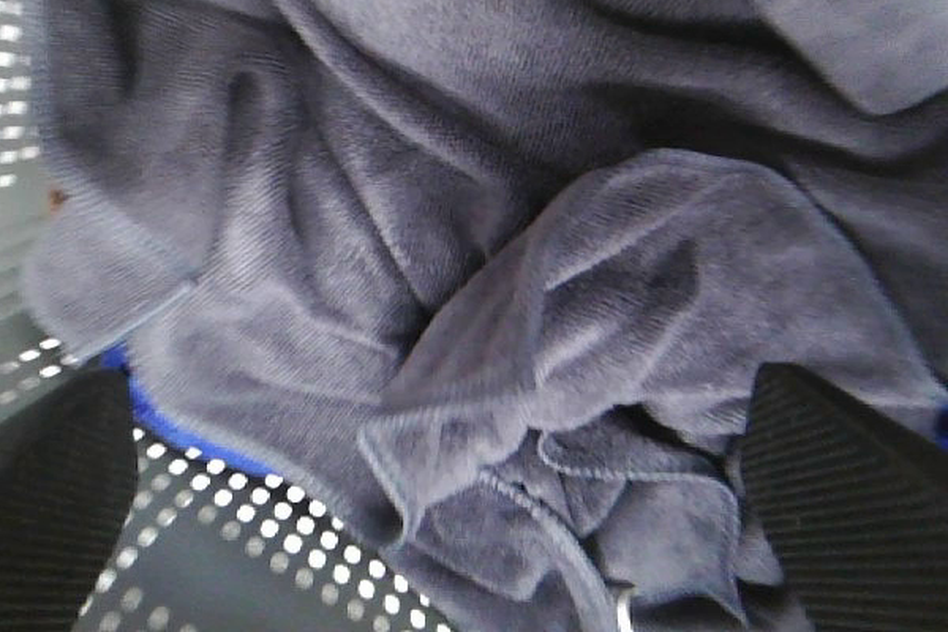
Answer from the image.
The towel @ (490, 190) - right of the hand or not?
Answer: Yes.
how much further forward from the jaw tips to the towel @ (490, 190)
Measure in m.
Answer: 0.104 m.
